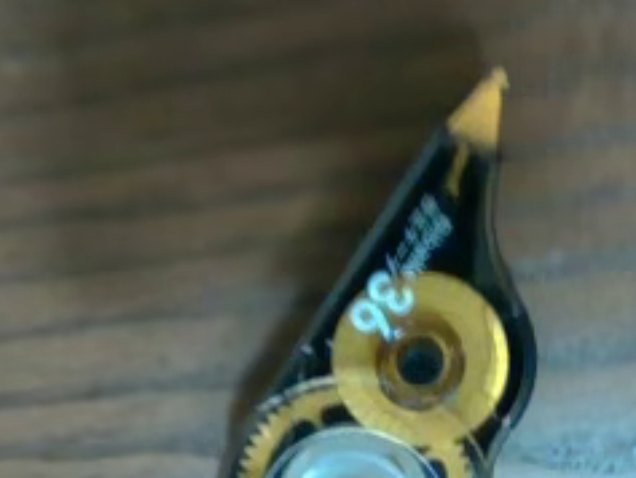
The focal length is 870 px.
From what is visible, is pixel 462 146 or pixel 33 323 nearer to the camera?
pixel 462 146

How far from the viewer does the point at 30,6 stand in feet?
0.502

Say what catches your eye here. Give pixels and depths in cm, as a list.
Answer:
- tape dispenser (377, 425): 14.2 cm

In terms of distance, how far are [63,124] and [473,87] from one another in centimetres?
7.1

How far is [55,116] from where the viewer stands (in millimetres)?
155

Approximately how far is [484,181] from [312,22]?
40 mm

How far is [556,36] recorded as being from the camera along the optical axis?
145 millimetres

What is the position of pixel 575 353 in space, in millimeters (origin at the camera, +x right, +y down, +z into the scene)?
(46, 20, 151)

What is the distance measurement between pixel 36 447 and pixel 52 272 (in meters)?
0.033

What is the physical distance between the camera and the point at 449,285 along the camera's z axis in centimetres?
13.9

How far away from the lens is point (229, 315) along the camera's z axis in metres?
0.156

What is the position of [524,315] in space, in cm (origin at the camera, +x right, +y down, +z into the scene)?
(3.5, 1.3, 14.5)

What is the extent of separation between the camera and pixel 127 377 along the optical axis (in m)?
0.160

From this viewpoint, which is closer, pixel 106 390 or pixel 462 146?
pixel 462 146

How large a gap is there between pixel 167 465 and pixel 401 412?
0.154 feet

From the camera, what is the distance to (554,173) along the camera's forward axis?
14.7 centimetres

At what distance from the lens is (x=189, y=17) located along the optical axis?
0.494 ft
